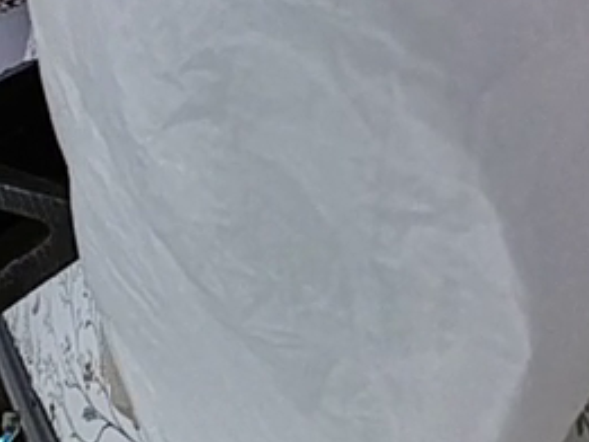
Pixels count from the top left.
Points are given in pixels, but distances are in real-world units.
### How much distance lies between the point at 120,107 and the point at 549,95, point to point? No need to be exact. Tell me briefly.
I'd say 9 centimetres.

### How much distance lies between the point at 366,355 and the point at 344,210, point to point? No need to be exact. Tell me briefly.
I'd say 2 centimetres.

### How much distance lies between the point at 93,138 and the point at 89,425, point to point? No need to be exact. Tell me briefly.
I'd say 29 centimetres.

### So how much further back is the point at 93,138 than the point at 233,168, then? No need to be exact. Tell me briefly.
The gap is 3 centimetres.

